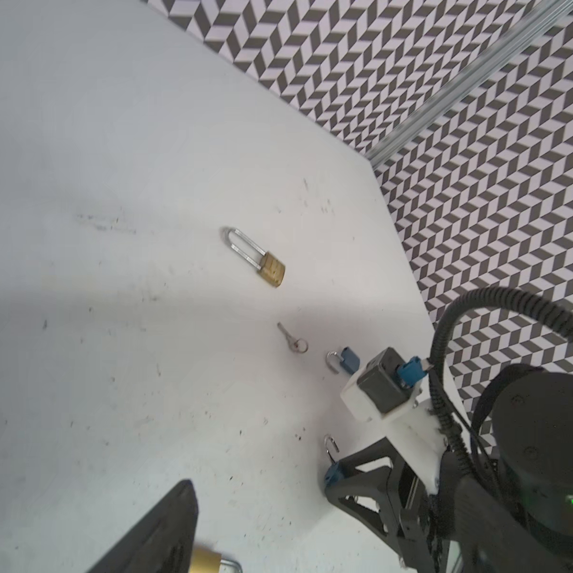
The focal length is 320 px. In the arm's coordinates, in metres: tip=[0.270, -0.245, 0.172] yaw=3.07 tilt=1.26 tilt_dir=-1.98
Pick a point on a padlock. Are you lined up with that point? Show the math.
Padlock: pixel (271, 269)
Where the gripper would land if lowered straight down: (122, 536)
Gap right in the picture ≈ 0.065 m
Gap up in the picture ≈ 0.223 m
Picture right, in the arm's axes = (cos(yaw), sin(yaw)) = (cos(3.07), sin(3.07)) = (-0.997, 0.072)
Picture up, in the arm's axes = (-sin(yaw), cos(yaw)) = (-0.072, -0.997)
Move = gap right × picture right + gap up × picture up = 0.065 × (-0.997, 0.072) + 0.223 × (-0.072, -0.997) = (-0.081, -0.218) m
Target = tip + move = (0.270, -0.245) + (-0.081, -0.218) = (0.189, -0.463) m
Distance to move = √((-0.081)² + (-0.218)²) = 0.233 m
Lined up (within 0.02 m)? 0.233 ≥ 0.02, so no
